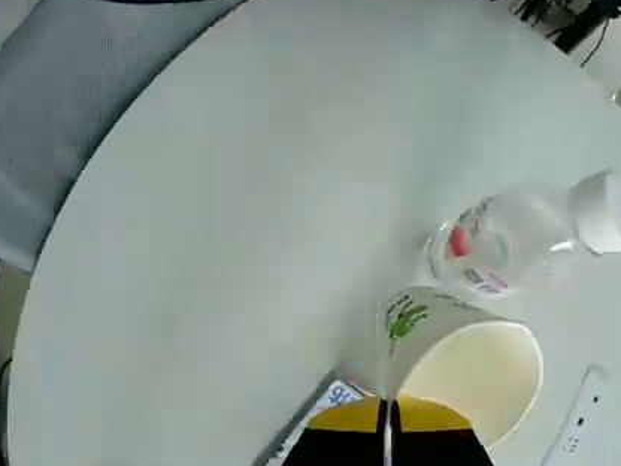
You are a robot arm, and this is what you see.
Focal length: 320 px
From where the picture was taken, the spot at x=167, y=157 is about 26 cm away.
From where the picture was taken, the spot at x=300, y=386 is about 22 cm away.
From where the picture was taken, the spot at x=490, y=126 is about 28 cm away.
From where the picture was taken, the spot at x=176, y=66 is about 29 cm away.
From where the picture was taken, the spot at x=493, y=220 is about 14 cm away.
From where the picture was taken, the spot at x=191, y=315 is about 23 cm away.
